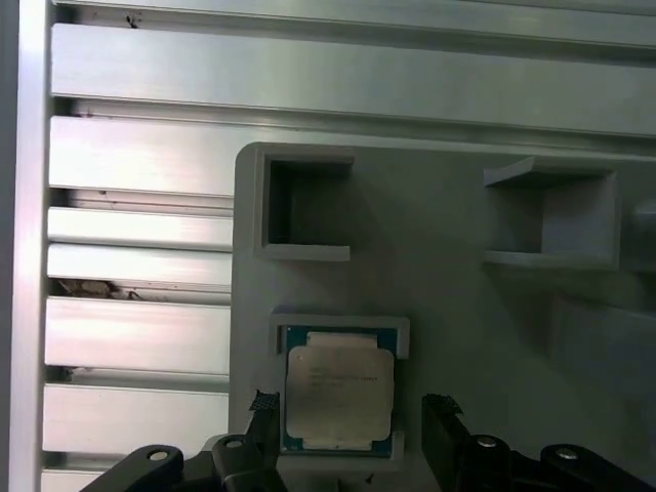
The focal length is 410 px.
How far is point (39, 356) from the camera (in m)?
0.181
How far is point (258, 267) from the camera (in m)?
0.175
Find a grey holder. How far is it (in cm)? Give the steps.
Position in the image: (557, 212)
Edge pixels: (493, 211), (619, 215)
Size in the image = sqrt((619 - 493)^2 + (215 - 211)^2) = 126 px
True size ≈ 4.7 cm
Distance = focal length * true size / size in the image = 410 * 4.7 / 126 = 15.3 cm
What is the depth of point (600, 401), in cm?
18.3
